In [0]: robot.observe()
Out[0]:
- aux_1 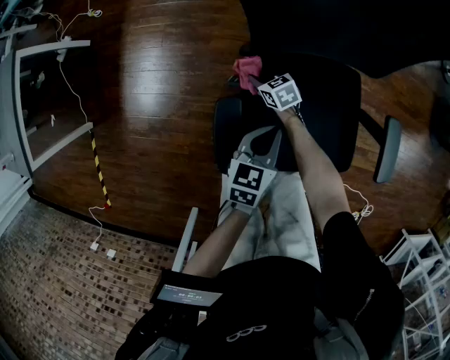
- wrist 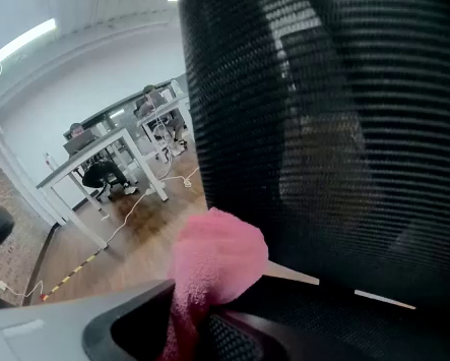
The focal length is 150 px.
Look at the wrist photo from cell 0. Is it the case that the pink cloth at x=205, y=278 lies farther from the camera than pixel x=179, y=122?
no
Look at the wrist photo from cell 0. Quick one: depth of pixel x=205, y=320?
~6.9 cm
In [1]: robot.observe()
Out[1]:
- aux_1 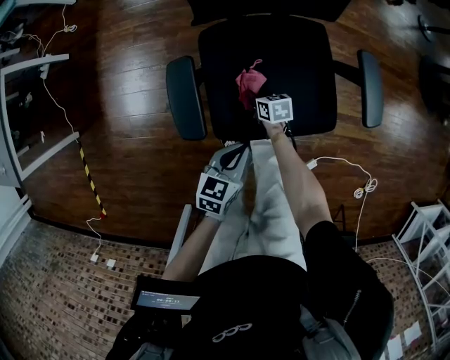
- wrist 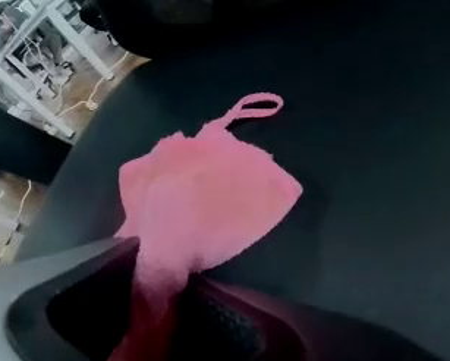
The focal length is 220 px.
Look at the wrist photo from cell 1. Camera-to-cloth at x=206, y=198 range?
~10.8 cm
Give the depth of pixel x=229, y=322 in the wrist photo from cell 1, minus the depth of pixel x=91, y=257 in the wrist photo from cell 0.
-80.0 cm
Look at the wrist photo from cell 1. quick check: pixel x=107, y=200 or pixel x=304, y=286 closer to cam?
pixel x=304, y=286
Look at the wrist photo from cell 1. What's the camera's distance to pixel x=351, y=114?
~12.2 cm
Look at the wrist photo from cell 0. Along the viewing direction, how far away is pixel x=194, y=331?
~6.2 cm
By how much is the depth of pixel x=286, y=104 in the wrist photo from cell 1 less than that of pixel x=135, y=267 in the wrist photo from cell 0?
58.3 cm
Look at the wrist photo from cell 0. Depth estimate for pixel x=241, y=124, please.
~7.5 cm
